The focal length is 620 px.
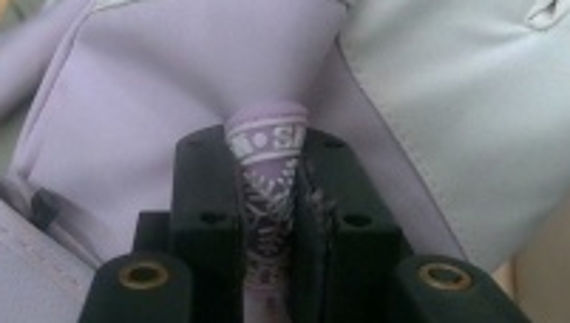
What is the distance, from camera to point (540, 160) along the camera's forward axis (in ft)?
0.421

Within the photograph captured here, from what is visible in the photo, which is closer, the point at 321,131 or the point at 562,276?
the point at 321,131

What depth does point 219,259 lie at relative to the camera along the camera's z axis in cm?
7.7

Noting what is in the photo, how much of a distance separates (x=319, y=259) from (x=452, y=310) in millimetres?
18

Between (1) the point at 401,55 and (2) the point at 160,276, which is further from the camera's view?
(1) the point at 401,55

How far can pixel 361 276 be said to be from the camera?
7.9 centimetres

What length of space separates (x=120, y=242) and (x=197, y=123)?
0.030m

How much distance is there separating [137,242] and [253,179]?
0.022 metres

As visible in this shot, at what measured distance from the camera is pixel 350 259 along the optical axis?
7.8cm

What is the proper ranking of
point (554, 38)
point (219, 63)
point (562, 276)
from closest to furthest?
point (219, 63)
point (554, 38)
point (562, 276)

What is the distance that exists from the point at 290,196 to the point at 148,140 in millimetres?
29

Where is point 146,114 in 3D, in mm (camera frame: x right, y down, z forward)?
(-25, -8, 107)

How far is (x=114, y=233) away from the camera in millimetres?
117

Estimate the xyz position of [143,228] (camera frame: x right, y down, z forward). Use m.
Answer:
(-0.020, 0.009, 0.085)

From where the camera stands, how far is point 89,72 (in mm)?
107

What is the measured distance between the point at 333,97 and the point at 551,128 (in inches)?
1.68

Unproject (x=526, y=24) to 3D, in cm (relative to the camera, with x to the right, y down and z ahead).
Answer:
(4.3, -2.5, 11.9)

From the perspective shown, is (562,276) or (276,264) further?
(562,276)

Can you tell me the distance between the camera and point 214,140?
98 millimetres

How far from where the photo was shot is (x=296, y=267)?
0.094 meters

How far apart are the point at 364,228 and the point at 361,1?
0.048 metres

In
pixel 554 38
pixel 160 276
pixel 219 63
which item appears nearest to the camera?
pixel 160 276

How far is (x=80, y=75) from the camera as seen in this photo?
0.108m
